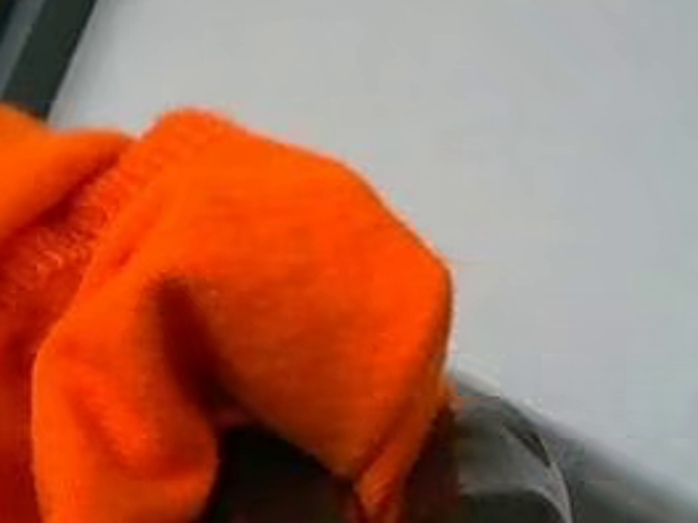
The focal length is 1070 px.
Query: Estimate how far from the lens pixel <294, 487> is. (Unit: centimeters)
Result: I'd say 7 cm.
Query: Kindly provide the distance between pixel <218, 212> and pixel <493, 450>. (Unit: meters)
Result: About 0.03 m.
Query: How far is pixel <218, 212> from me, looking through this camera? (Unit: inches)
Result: Looks like 3 in.
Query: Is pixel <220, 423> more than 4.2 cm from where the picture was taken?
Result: Yes
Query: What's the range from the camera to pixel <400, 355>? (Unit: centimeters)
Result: Close to 7 cm.
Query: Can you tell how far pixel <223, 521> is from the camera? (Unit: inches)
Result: Close to 3 in.
